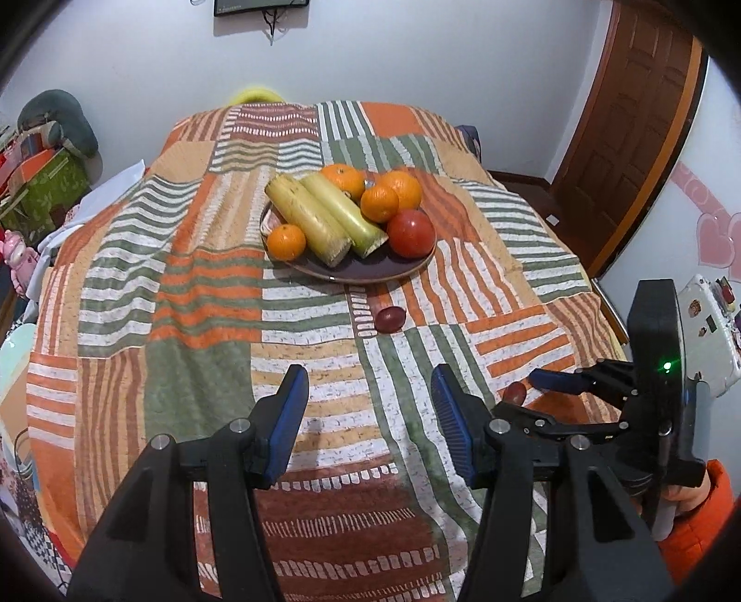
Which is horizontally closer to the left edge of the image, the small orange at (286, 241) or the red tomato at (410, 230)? the small orange
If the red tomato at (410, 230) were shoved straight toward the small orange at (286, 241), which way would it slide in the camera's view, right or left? left
